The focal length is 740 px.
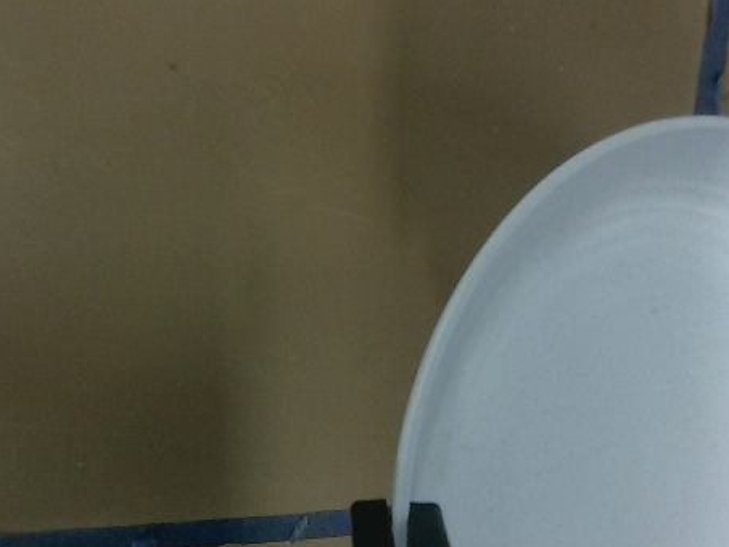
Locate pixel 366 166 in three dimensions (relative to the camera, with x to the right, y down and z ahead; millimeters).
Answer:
(0, -31, 214)

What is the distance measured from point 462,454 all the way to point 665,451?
6.3cm

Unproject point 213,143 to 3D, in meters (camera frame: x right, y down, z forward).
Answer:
(-0.042, -0.036, 0.203)

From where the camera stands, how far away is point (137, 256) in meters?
0.205

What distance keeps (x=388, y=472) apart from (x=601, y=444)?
6.5 cm

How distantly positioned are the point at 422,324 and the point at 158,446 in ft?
0.284

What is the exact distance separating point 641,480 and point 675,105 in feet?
0.374

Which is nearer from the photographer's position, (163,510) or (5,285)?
(5,285)

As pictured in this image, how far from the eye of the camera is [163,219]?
0.671 feet

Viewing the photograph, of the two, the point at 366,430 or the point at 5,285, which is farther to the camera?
the point at 366,430

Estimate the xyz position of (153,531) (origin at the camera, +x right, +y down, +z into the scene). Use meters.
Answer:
(-0.064, 0.078, 0.223)

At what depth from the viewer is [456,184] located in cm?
22.1

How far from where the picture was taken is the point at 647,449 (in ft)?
0.728

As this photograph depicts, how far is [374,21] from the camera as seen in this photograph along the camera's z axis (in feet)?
0.677

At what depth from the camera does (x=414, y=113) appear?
21.4 centimetres

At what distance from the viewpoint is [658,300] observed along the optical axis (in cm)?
21.6

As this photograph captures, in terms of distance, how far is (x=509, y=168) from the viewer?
223mm

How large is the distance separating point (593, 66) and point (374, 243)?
3.29 inches

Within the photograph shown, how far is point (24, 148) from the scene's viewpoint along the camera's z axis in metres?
0.193

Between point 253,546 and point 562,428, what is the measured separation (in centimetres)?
10.1
